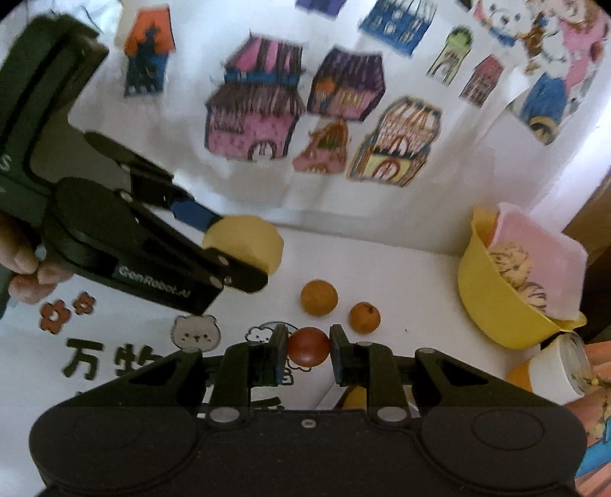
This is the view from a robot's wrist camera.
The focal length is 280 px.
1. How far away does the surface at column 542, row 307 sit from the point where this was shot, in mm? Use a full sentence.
The surface at column 542, row 307 lies at roughly 230 mm from the camera.
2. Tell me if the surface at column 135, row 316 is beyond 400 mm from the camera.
no
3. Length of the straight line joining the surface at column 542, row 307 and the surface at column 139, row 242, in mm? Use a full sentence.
The estimated distance from the surface at column 139, row 242 to the surface at column 542, row 307 is 351 mm.
